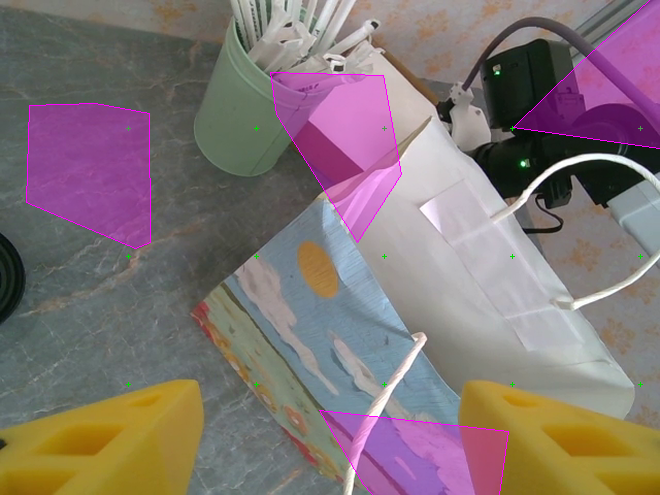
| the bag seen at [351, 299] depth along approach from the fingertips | 9.0 cm. |
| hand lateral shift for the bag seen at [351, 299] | Right: 1.0 cm. |
